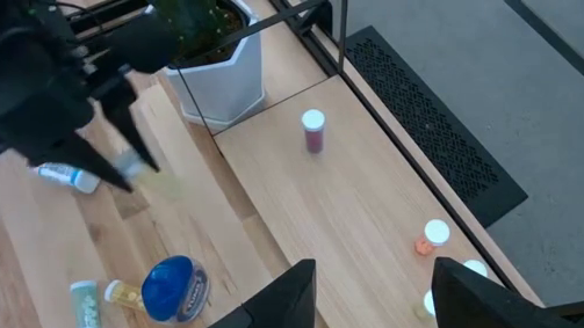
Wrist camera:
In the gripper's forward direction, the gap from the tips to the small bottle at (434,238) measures 0.266 meters.
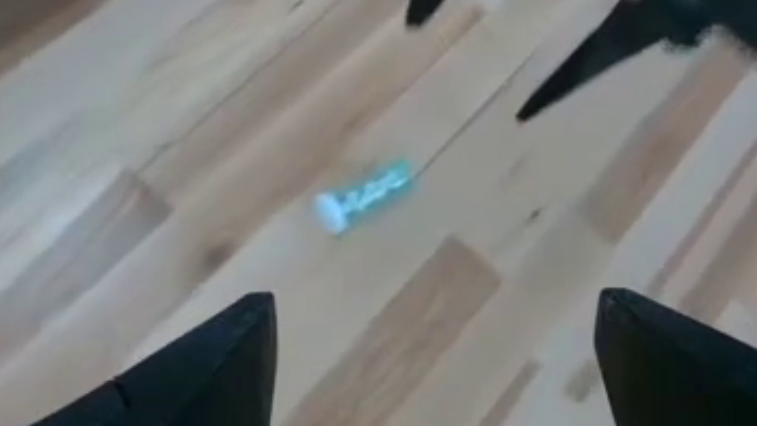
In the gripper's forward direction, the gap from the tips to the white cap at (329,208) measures 0.298 meters.
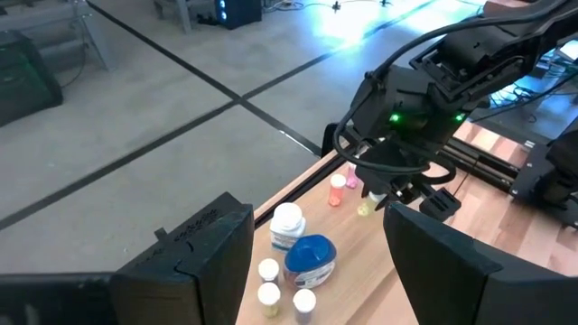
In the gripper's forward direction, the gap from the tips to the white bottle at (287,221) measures 0.262 meters.
